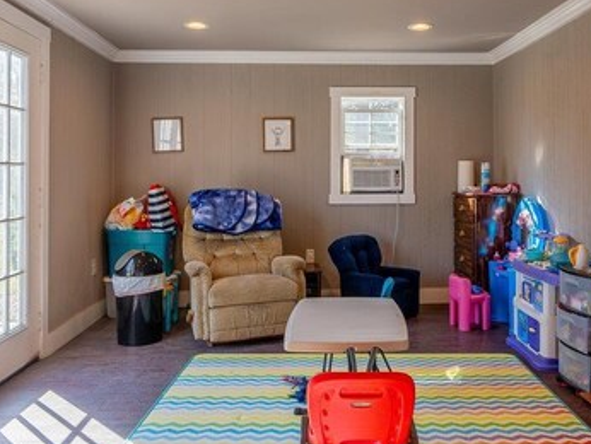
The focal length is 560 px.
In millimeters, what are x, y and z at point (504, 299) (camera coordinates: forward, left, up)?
(4717, -1793, -659)

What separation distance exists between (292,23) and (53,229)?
7.94 feet

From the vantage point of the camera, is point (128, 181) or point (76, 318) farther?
point (128, 181)

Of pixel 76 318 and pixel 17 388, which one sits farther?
pixel 76 318

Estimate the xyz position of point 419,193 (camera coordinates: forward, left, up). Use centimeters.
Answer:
(556, -125, 29)

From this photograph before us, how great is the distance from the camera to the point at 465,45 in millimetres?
5048

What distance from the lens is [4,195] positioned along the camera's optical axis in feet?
12.4

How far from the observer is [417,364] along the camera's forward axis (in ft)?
12.4

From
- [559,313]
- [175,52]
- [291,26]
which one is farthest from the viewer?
[175,52]

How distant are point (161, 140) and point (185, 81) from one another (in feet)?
2.07

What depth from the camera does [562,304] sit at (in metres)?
3.28

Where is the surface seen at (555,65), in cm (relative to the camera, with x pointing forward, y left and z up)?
(410, -199, 119)

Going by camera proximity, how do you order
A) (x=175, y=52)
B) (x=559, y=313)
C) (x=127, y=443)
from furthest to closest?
(x=175, y=52)
(x=559, y=313)
(x=127, y=443)

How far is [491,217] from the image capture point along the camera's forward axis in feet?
16.1

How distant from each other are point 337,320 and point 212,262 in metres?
2.74

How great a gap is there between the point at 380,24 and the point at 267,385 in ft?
9.36

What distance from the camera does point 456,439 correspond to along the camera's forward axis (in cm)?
270

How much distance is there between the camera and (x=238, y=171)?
5610 mm

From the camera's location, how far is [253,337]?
14.7 ft

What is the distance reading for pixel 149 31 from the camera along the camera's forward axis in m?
4.81

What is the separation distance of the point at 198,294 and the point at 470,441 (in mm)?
2402

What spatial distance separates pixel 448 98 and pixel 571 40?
1701 mm
